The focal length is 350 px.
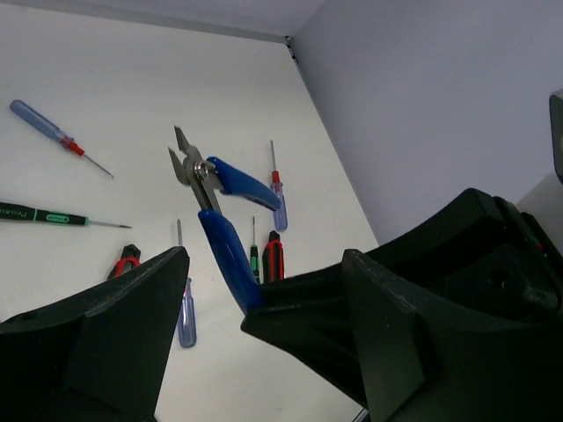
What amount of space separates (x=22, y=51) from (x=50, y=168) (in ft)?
0.498

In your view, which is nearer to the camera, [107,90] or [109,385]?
[109,385]

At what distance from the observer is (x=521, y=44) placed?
0.522 m

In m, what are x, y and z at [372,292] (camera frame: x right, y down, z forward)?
(0.029, 0.023, 0.105)

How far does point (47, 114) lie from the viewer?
0.396 meters

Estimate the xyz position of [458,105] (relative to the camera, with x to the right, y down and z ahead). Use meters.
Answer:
(0.318, -0.196, 0.599)

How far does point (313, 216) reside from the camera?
621mm

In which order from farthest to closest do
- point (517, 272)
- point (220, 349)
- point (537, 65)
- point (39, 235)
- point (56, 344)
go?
point (537, 65) → point (220, 349) → point (39, 235) → point (517, 272) → point (56, 344)

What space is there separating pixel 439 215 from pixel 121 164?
394 mm

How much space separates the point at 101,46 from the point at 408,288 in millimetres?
532

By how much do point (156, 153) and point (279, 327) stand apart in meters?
0.379

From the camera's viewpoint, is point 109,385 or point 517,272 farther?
point 517,272

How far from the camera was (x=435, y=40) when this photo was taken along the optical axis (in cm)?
59.9

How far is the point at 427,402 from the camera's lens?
2.79 inches

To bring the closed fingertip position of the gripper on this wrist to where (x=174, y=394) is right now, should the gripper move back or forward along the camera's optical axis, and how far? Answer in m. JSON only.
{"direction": "forward", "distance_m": 0.233}

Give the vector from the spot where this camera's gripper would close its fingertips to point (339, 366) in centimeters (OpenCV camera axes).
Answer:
(3.5, 5.6, 1.6)

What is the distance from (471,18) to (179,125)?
0.502 metres

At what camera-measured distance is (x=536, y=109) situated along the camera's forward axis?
1.734 ft

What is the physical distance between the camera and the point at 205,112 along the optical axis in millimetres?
546

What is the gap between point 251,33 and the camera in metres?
0.695

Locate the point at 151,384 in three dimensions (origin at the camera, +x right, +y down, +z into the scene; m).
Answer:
(-0.040, 0.053, 0.108)

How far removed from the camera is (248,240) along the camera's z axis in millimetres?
515

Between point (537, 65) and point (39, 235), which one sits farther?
point (537, 65)

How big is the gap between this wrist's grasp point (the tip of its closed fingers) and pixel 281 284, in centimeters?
2.6

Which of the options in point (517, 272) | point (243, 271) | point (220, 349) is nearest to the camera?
point (517, 272)

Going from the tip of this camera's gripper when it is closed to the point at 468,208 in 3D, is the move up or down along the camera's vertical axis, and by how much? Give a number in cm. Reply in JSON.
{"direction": "up", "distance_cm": 2.0}

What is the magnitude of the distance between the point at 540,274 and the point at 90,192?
0.420 metres
